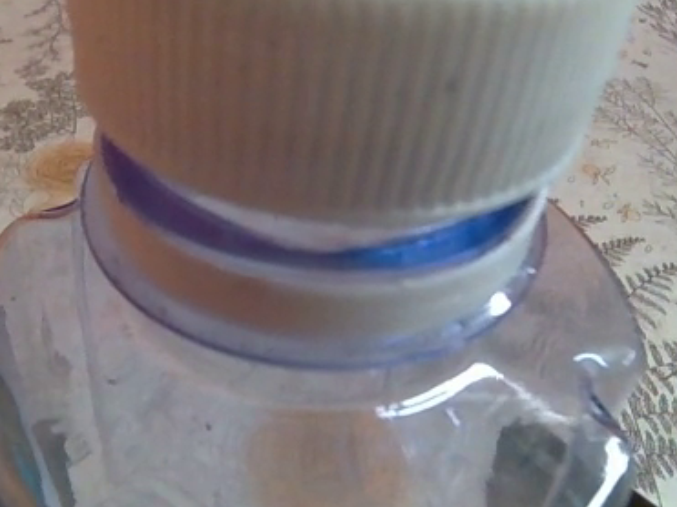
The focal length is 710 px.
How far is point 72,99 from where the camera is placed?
35.5 cm

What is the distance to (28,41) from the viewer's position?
1.305 ft

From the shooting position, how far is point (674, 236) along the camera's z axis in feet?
1.053

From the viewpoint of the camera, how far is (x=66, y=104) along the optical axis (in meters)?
0.350

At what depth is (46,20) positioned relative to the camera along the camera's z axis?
418 mm

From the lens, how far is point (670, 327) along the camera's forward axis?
279 mm

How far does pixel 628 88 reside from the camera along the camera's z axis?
41.9cm

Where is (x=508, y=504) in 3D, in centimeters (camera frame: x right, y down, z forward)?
(1.2, 1.7, 5.1)

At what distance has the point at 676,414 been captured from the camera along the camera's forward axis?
0.249 metres

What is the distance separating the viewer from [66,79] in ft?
1.209
